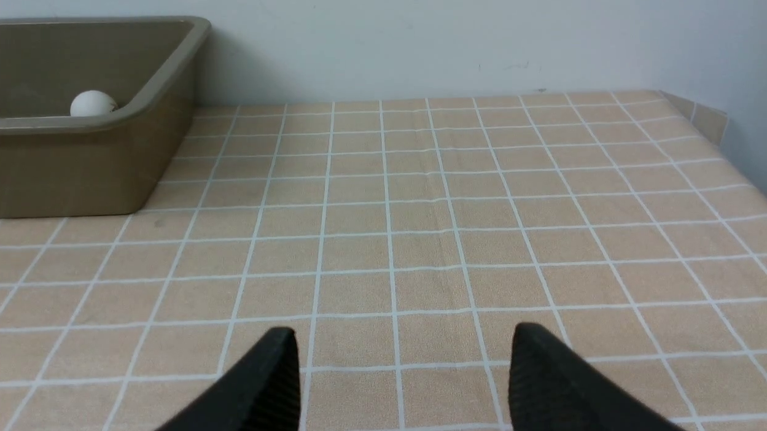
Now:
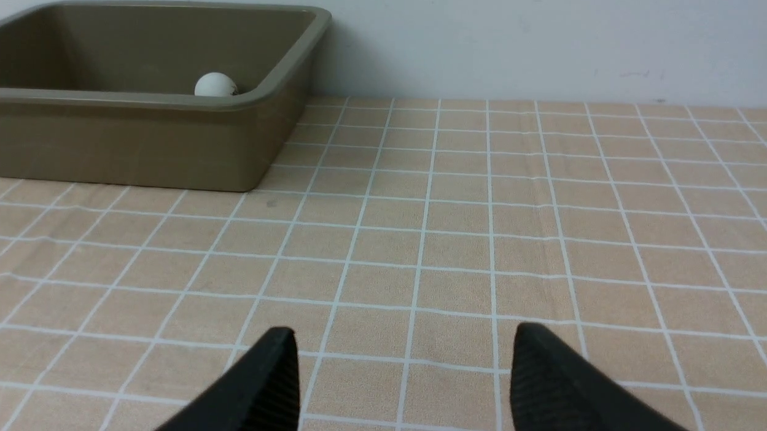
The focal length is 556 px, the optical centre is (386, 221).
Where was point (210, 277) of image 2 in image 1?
[95, 308]
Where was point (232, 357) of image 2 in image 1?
[123, 390]
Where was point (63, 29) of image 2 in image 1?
out of view
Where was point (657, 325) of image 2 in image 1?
[546, 303]
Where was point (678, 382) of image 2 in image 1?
hidden
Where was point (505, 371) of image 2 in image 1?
[407, 366]
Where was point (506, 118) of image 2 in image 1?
[400, 116]
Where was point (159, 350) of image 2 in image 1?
[42, 393]
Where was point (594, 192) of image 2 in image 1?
[484, 182]
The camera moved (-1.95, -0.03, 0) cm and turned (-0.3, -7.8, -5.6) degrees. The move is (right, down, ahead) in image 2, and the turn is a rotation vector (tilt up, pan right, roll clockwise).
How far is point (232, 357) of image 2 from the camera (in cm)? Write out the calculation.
In image 1: (123, 390)
Lens distortion: small
Corrected for the turn = (123, 390) rotated by (0.3, 7.8, 5.6) degrees = (197, 356)
Disparity in x = 197 - 232 = -35 px
Pixels from centre = 197 - 386 = -189 px
Depth = (focal length · move right - pixels from centre · move ahead) / disparity = (556 · (-1.95) - (-189) · 0) / (-35) = (-1084.2 - 0) / (-35) = -1084.2 / (-35) = 31.0 cm
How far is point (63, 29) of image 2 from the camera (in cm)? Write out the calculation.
In image 1: out of view, so can't triangulate
Depth ≈ 56.4 cm
